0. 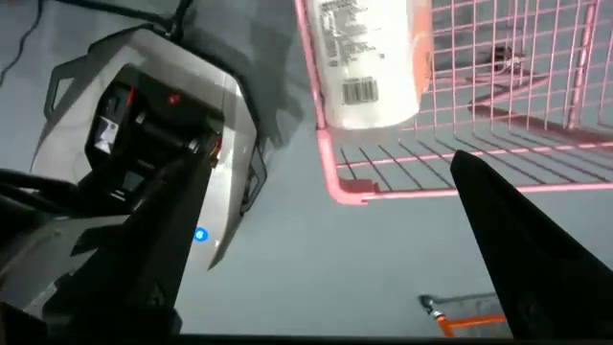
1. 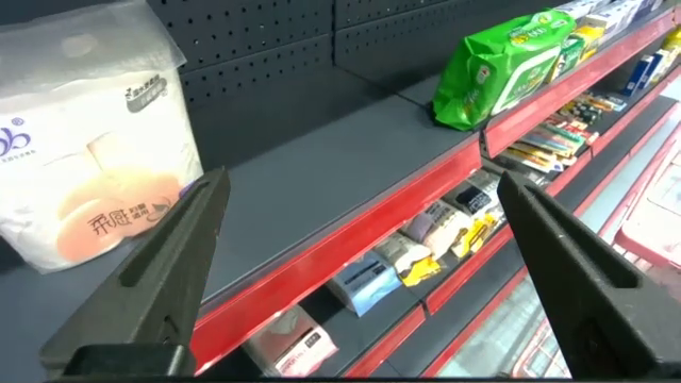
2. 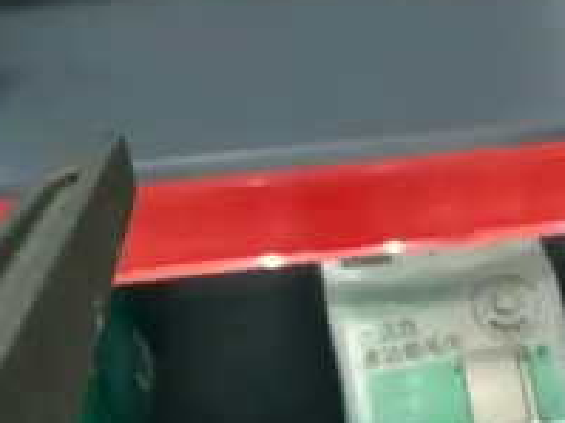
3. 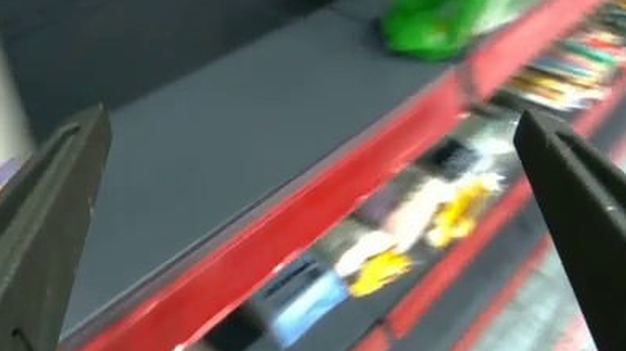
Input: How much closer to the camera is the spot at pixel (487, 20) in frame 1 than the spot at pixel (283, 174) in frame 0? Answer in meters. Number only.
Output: 0.28
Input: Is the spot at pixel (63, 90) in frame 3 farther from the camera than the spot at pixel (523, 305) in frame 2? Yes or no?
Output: No.
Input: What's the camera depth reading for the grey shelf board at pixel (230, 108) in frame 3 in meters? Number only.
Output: 0.40
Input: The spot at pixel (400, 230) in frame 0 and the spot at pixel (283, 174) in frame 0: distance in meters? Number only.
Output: 0.49
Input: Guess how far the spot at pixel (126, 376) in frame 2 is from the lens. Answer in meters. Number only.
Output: 0.73
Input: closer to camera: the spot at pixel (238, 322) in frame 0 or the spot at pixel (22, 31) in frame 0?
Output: spot at pixel (22, 31) in frame 0
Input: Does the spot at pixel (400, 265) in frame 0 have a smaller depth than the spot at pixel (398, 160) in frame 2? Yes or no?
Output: No.
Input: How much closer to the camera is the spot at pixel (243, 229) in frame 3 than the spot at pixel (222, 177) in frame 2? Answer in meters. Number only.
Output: 0.05
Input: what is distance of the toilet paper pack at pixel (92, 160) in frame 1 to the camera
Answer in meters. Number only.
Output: 0.28
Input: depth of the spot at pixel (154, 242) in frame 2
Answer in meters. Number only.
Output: 0.39
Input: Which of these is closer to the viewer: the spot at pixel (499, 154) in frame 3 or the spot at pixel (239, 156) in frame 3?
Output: spot at pixel (239, 156) in frame 3
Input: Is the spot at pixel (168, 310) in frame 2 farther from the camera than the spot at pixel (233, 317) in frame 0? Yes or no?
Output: No.
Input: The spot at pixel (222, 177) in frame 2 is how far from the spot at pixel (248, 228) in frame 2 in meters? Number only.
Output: 0.02
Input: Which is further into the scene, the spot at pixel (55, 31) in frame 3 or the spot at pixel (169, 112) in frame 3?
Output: spot at pixel (55, 31) in frame 3
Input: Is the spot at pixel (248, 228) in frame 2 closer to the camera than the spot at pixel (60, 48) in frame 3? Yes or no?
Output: Yes.
